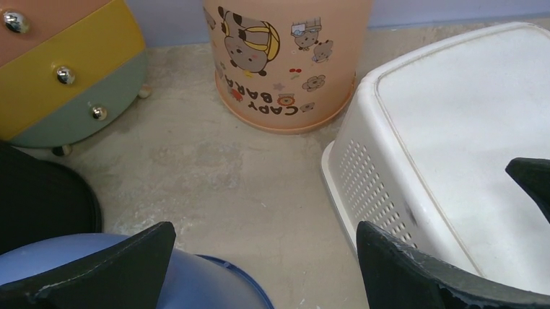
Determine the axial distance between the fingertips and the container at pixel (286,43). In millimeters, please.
251 millimeters
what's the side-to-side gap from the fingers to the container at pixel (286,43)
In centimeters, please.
Right by 1.3 centimeters
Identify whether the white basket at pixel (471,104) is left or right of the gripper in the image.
Right
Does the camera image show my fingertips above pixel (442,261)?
Yes
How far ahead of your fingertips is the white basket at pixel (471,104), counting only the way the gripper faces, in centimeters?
16.3 centimeters
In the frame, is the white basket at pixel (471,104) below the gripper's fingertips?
No
